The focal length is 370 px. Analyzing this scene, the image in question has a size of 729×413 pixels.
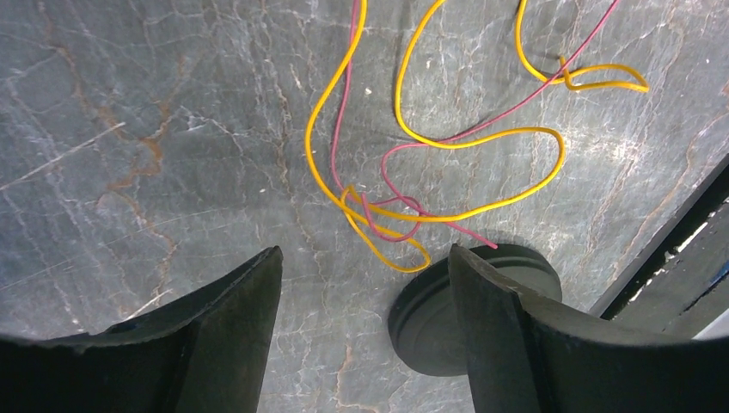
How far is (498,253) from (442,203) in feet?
0.165

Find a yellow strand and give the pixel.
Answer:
[309,142]

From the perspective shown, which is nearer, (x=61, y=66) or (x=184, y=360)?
(x=184, y=360)

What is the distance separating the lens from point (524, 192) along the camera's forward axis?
0.616 feet

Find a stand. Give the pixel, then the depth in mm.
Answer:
[421, 330], 222 mm

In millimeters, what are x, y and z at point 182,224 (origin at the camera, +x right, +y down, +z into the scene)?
(-85, 8, 167)

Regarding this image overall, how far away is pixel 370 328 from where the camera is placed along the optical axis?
0.241m

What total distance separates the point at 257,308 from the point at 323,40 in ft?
0.314

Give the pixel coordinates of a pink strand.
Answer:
[342,107]

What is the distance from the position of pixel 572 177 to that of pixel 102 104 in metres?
0.217

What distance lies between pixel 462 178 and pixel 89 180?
0.162 metres

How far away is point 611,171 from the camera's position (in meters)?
0.203

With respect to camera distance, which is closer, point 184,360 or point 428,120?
point 184,360

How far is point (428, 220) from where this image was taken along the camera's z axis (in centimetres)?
19.1

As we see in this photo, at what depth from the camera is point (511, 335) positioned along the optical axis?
0.086 meters

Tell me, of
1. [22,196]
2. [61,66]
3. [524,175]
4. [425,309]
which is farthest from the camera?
[425,309]

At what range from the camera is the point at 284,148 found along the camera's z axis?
156mm

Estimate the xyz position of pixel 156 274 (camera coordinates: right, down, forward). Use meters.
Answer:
(-0.104, 0.033, 0.180)

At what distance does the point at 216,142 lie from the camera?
14.8cm

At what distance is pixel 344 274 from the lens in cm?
20.6
